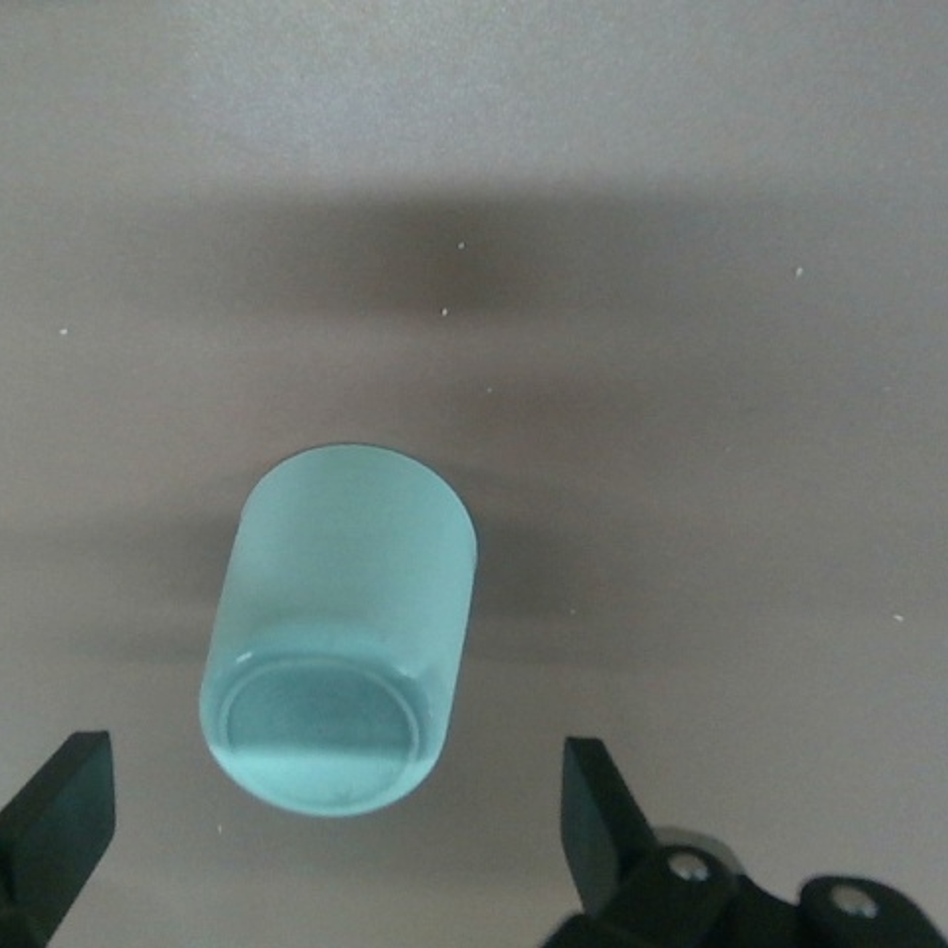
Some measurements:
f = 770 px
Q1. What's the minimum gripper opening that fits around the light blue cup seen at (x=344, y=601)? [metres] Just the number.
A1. 0.061

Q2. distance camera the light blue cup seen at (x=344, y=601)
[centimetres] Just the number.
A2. 17.2

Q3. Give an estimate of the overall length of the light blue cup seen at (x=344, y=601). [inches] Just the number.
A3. 4.0

